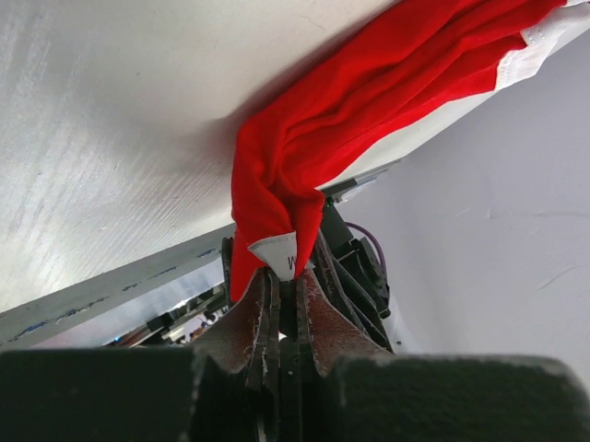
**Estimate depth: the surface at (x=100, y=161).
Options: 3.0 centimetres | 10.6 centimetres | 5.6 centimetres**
10.6 centimetres

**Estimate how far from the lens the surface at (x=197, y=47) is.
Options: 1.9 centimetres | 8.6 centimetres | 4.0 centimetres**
8.6 centimetres

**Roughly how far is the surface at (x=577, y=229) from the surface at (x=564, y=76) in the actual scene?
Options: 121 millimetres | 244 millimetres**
244 millimetres

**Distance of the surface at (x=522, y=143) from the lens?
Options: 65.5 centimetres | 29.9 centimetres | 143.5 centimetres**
65.5 centimetres

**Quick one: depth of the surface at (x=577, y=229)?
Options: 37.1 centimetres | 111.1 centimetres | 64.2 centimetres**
64.2 centimetres

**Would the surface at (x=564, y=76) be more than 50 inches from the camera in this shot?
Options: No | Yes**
No

